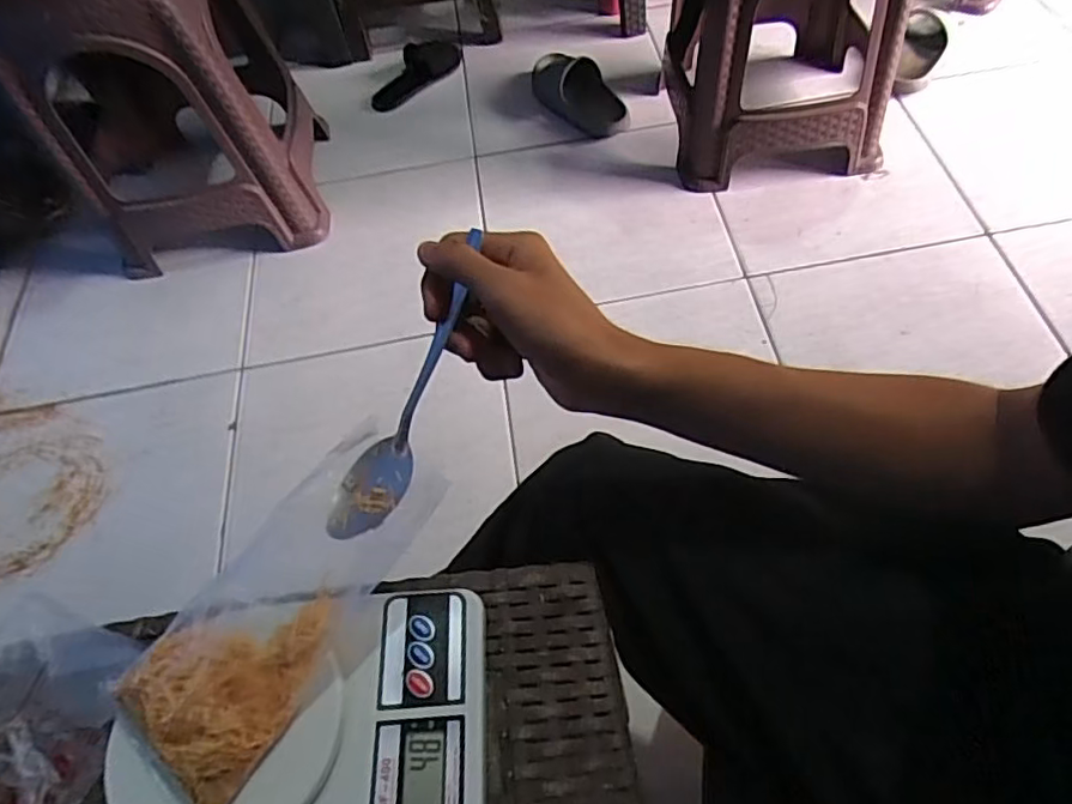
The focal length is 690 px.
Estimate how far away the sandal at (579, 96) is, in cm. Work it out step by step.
Opposite edges: (547, 54), (606, 138)
True span ≈ 19.6 cm
Span in the image = √((606 − 547)² + (138 − 54)²) = 103 px
Distance from the camera = focal length × true span ÷ span in the image = 690 × 19.6 ÷ 103 = 131.3 cm
